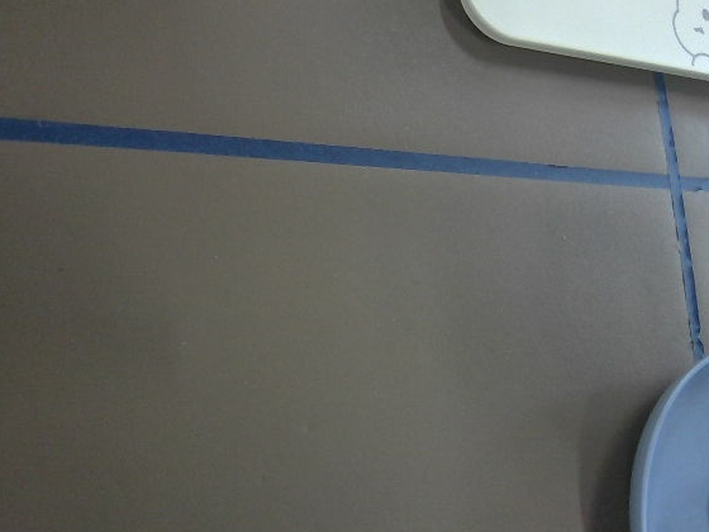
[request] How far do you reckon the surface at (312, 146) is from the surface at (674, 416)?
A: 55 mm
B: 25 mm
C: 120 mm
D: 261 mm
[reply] D: 261 mm
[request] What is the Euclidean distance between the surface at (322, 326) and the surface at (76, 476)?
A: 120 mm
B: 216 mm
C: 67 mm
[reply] A: 120 mm
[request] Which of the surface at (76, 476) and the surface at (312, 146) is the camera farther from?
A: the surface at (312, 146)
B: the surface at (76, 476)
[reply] A: the surface at (312, 146)
